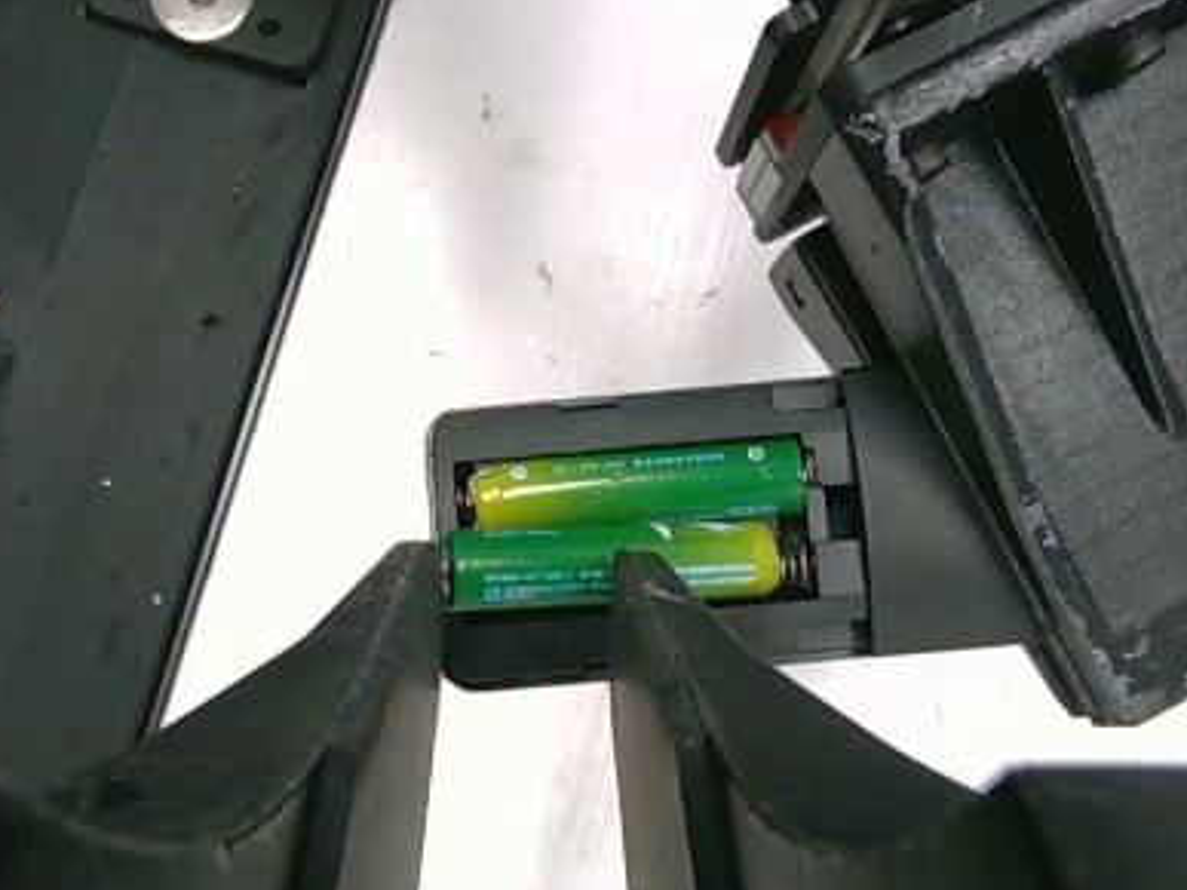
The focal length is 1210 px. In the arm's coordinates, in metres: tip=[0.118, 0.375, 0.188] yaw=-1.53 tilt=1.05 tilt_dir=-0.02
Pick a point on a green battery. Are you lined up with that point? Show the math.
Green battery: pixel (713, 480)
Where the gripper would land if lowered straight down: (518, 582)
Gap right in the image ≈ 0.025 m
Gap up in the image ≈ 0.013 m
Image right, in the arm's axes = (cos(yaw), sin(yaw)) = (cos(-1.53), sin(-1.53)) = (0.041, -0.999)
Image up, in the arm's axes = (-sin(yaw), cos(yaw)) = (0.999, 0.041)
Move = gap right × image right + gap up × image up = 0.025 × (0.041, -0.999) + 0.013 × (0.999, 0.041) = (0.014, -0.024) m
Target = tip + move = (0.118, 0.375) + (0.014, -0.024) = (0.132, 0.351) m
Length of the move = √(0.014² + (-0.024)²) = 0.028 m
Lined up (within 0.02 m)? 0.028 ≥ 0.02, so no
